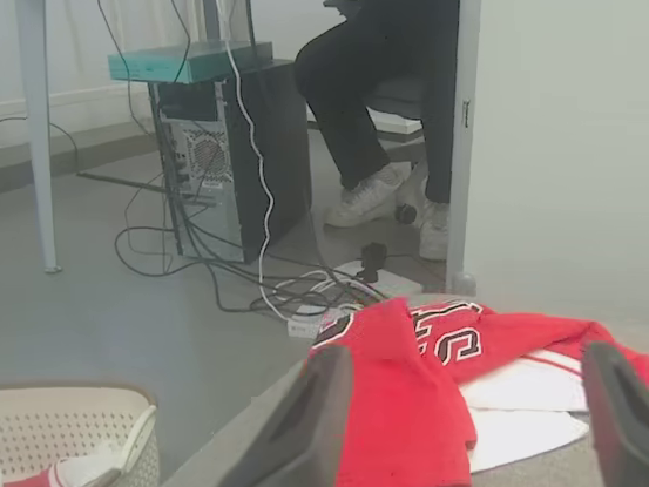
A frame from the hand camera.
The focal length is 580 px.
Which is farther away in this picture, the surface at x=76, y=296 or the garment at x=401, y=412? The surface at x=76, y=296.
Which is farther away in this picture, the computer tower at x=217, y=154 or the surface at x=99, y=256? The surface at x=99, y=256.
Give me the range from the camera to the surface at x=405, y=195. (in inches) 78.6 inches.
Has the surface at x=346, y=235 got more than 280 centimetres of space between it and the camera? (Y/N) N.
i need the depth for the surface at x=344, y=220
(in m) 1.960 metres.
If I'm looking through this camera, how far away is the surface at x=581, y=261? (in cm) 80.8 centimetres.
